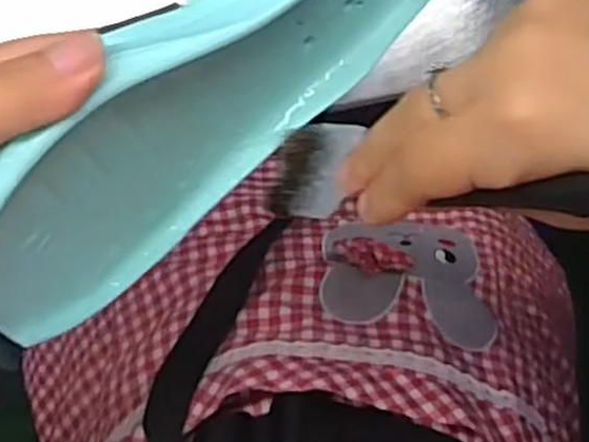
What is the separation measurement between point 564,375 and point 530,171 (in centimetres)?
33.1

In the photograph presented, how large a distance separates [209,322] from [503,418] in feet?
0.532

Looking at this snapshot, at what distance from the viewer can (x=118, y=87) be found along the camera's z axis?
23.0cm

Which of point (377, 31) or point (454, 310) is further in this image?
point (454, 310)

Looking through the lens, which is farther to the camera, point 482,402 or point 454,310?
point 454,310

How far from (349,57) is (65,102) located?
0.410 ft

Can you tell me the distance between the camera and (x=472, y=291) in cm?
46.1

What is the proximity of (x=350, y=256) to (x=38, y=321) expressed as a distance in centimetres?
20.8

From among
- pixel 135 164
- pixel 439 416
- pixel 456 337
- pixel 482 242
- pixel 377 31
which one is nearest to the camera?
pixel 135 164

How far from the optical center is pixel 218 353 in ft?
1.335

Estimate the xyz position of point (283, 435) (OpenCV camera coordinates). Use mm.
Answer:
(-4, 96, 360)

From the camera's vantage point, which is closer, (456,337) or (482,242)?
(456,337)

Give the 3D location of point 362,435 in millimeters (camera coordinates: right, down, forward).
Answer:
(50, 153, 569)

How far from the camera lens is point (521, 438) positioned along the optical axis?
0.400 metres

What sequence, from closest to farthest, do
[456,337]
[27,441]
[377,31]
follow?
[377,31] → [456,337] → [27,441]

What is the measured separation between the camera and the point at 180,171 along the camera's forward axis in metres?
0.293

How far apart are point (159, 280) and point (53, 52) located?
0.280m

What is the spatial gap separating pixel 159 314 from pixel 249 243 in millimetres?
66

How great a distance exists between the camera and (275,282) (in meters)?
0.442

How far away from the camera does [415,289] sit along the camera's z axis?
442 mm

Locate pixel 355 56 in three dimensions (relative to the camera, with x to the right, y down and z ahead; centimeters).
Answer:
(2.4, -6.5, 30.7)

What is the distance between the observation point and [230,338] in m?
0.415

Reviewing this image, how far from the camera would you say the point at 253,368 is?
0.384 m
